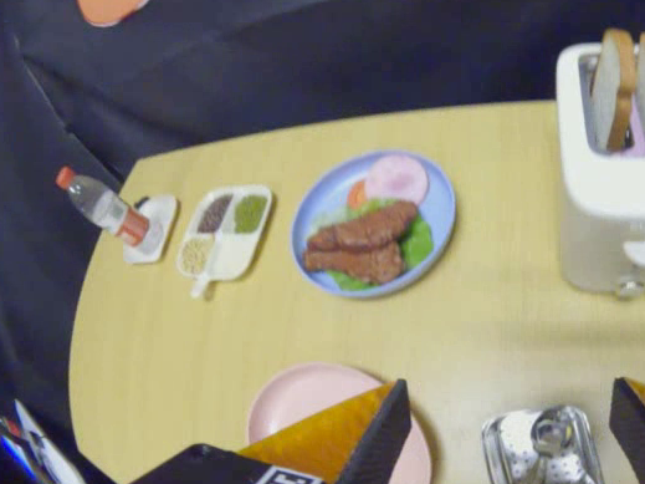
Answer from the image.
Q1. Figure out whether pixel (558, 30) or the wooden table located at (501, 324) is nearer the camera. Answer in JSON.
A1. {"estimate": "wooden table located at (501, 324)"}

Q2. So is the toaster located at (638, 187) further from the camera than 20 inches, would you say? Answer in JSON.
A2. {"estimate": false}

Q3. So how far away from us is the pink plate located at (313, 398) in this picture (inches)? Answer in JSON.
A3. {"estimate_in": 15.4}

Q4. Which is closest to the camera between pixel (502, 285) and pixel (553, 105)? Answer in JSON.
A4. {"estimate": "pixel (502, 285)"}

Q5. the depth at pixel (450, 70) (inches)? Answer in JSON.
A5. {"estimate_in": 21.9}

